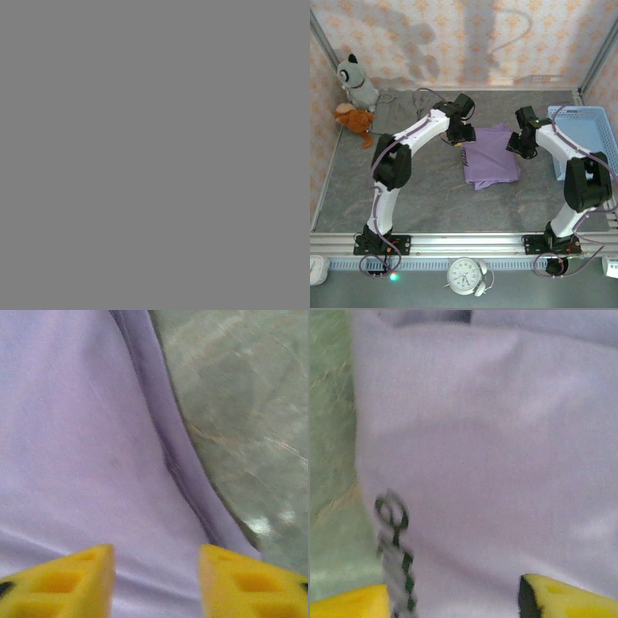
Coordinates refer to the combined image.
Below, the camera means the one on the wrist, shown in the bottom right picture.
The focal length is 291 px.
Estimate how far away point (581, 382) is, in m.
0.160
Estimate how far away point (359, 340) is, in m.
0.128
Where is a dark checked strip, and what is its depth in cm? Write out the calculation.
Pixel: (396, 563)
Endpoints: (383, 576), (412, 573)
Apparent size = √((412 - 383)² + (576 - 573)²) = 29 px
Real size ≈ 1.6 cm
Depth = focal length · real size / apparent size = 291 · 1.6 / 29 = 16.1 cm
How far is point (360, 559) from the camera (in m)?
0.159
